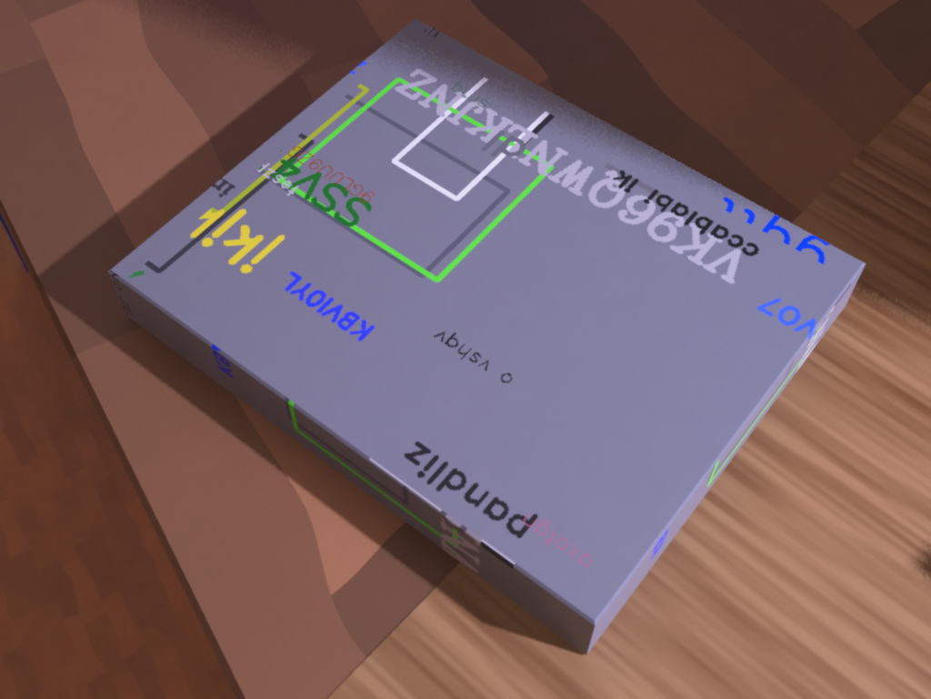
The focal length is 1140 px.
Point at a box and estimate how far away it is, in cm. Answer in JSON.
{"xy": [493, 317], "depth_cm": 34.4}
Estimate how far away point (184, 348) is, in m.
0.356
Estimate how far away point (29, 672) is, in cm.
111.4
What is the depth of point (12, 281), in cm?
137.7
